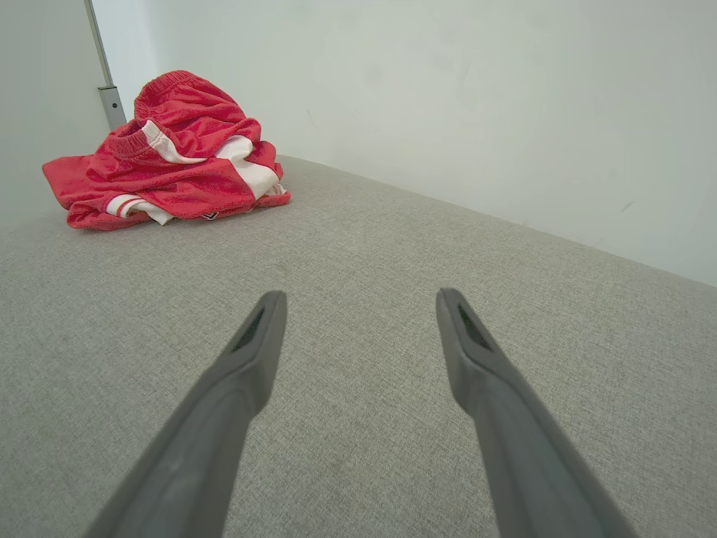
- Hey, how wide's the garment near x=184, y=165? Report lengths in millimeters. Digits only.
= 228
